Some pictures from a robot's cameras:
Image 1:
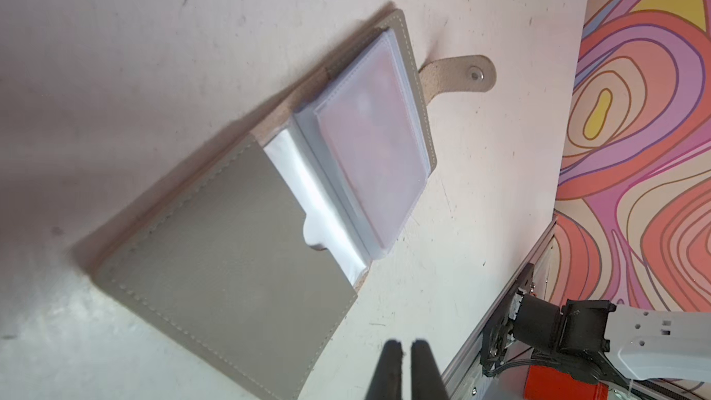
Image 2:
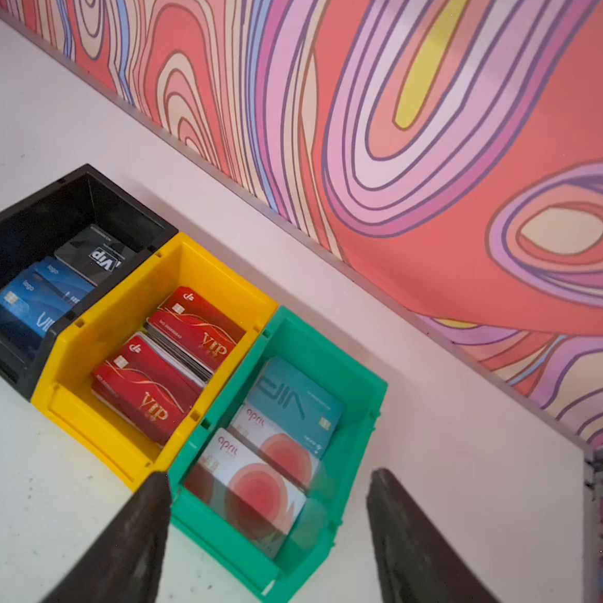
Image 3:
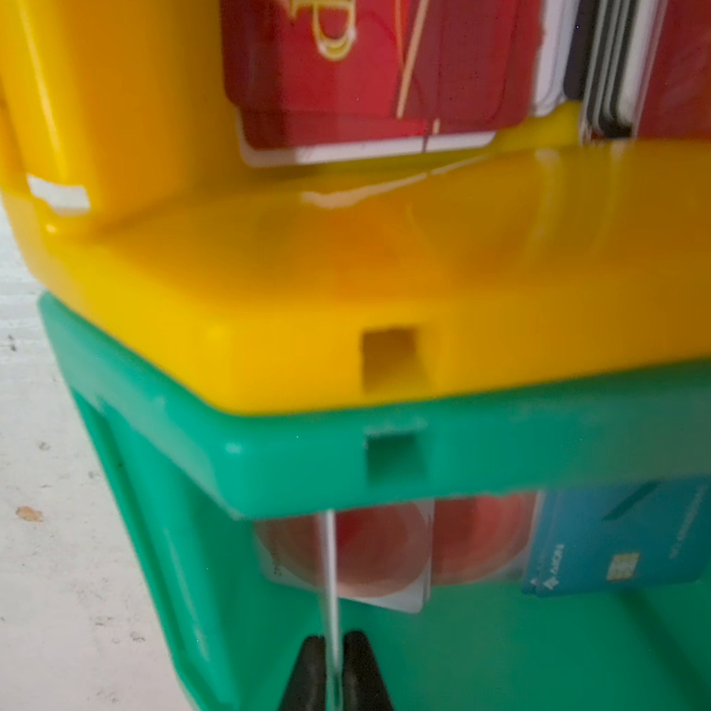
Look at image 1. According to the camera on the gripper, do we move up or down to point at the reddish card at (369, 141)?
Up.
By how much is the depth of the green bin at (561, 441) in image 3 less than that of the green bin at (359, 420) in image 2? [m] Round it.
0.26 m.
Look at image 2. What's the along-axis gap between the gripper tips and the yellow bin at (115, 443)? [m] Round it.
Approximately 0.13 m.
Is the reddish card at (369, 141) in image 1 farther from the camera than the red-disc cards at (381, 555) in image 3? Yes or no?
Yes.
